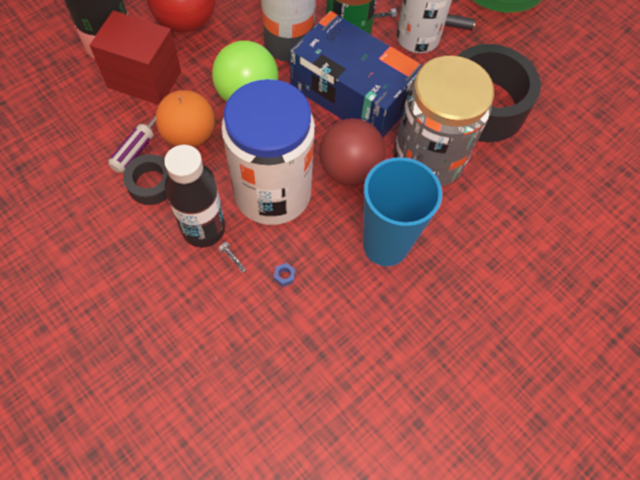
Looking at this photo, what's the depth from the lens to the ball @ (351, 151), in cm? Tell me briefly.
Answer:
60.4 centimetres.
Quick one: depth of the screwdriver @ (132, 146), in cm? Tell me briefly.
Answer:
64.8 centimetres from the camera.
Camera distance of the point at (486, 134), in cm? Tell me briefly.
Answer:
Depth: 67.8 centimetres.
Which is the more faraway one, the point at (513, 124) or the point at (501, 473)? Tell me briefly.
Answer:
It would be the point at (513, 124).
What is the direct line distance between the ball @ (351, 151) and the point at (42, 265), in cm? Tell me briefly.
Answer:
Roughly 32.6 centimetres in a straight line.
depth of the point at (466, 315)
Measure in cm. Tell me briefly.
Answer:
It's about 60.3 centimetres away.
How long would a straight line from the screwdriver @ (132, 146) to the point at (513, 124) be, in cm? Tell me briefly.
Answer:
Just about 40.9 centimetres.
